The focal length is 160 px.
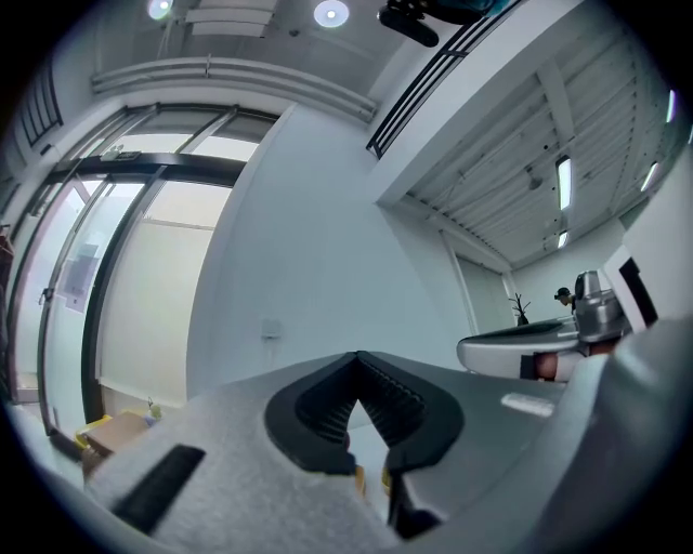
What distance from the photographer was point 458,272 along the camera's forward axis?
67.55 inches

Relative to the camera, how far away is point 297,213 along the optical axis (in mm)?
1019

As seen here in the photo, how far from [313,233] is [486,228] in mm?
2878

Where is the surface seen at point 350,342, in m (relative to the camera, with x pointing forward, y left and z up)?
(0.857, -0.007, -0.371)

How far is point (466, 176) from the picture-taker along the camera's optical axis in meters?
1.39

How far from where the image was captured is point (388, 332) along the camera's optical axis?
0.99m

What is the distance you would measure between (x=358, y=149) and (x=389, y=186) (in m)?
1.03

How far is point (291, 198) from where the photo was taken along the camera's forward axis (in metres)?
1.05

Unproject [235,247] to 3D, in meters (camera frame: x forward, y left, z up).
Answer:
(0.757, 0.600, 0.147)

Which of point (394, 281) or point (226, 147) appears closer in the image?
point (394, 281)

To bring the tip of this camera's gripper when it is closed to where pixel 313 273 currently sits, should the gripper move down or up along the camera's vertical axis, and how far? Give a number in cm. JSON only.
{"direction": "up", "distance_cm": 6.4}

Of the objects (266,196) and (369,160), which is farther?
(369,160)

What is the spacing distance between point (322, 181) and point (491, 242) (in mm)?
3325

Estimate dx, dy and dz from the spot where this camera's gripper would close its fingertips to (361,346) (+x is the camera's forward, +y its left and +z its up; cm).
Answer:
(76.3, -6.0, -35.2)

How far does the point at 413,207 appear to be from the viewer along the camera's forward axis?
5.307ft

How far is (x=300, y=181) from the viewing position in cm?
114.7

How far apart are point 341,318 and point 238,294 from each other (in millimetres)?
544

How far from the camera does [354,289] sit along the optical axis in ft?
3.29

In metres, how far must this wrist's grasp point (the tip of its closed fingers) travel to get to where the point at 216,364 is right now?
0.79

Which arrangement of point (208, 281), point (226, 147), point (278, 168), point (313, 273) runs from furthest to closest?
1. point (226, 147)
2. point (278, 168)
3. point (313, 273)
4. point (208, 281)

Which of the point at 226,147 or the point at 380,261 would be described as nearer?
the point at 380,261

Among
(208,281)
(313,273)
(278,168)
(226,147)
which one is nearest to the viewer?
(208,281)

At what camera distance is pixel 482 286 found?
248.1cm

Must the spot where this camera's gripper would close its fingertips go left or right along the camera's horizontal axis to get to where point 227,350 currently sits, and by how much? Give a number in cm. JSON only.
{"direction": "left", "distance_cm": 53.5}

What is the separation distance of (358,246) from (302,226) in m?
0.41

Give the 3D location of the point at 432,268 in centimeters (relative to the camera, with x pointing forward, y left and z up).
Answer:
(151.1, -82.6, 6.0)

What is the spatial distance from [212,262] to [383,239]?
3.862 ft
